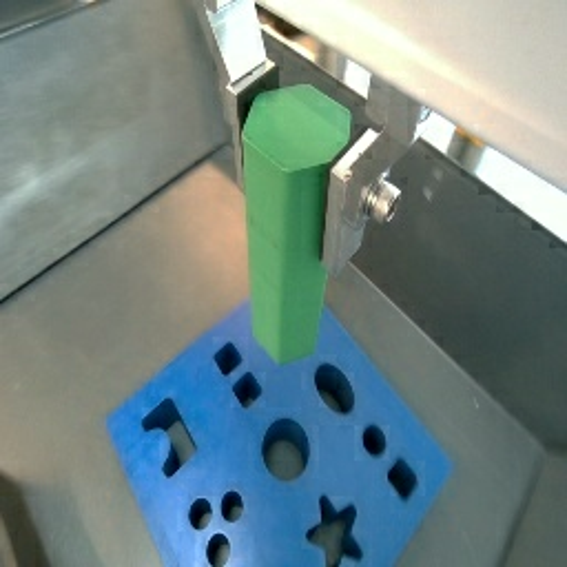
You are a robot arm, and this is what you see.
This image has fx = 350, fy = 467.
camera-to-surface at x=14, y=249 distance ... 16.7 inches
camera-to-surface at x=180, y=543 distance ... 11.0 inches
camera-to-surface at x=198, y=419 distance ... 12.8 inches
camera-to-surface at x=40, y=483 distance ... 13.4 inches
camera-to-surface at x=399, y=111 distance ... 3.9 inches
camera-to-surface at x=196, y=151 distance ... 22.0 inches
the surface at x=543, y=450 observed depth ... 14.6 inches
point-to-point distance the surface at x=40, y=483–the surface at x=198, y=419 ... 6.7 inches
